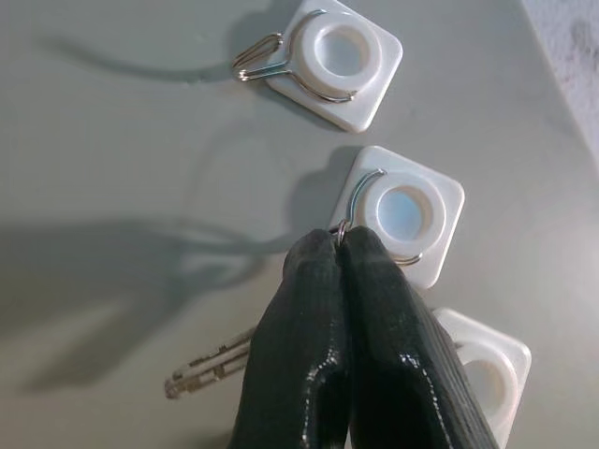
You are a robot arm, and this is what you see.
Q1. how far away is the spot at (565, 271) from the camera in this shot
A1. roughly 15.1 centimeters

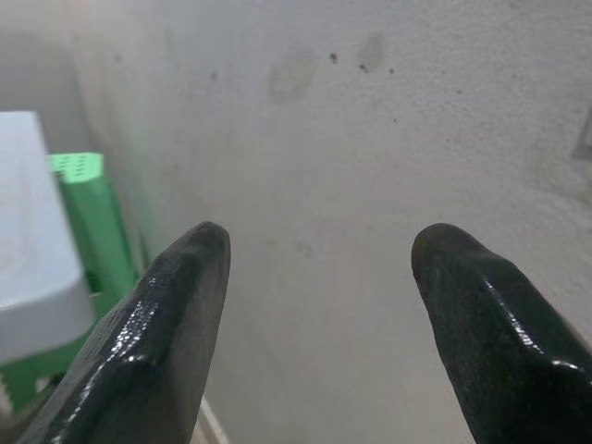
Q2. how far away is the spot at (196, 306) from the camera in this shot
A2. roughly 6.9 centimeters

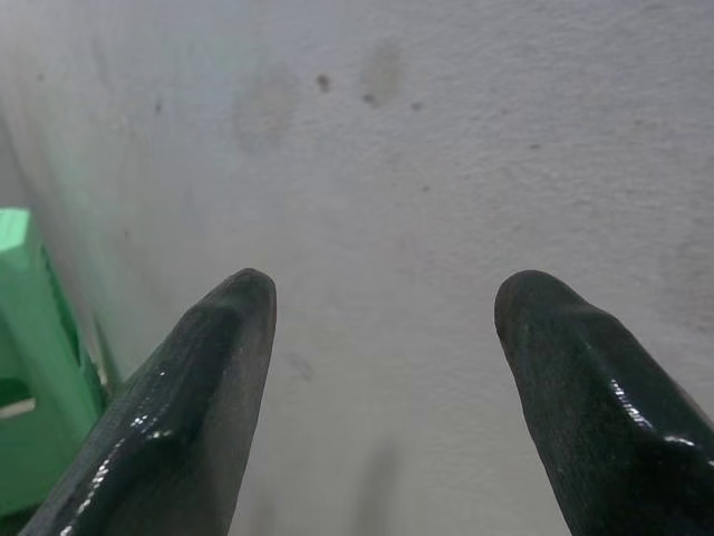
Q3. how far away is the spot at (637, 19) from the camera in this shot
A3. roughly 12.0 centimeters

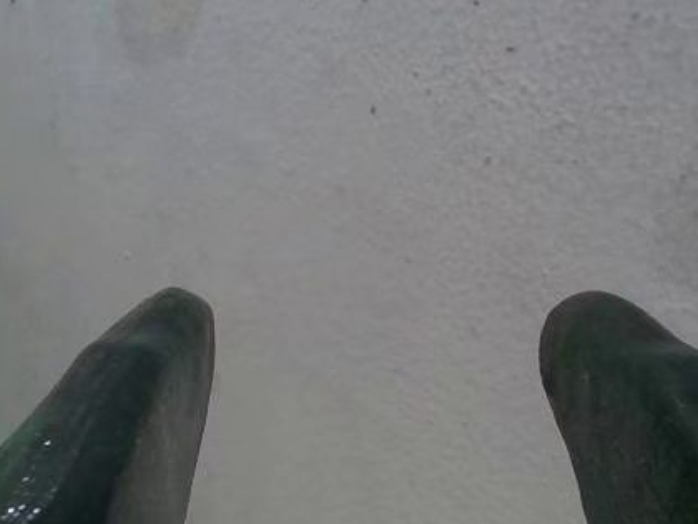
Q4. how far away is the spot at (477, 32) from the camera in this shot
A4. roughly 17.9 centimeters

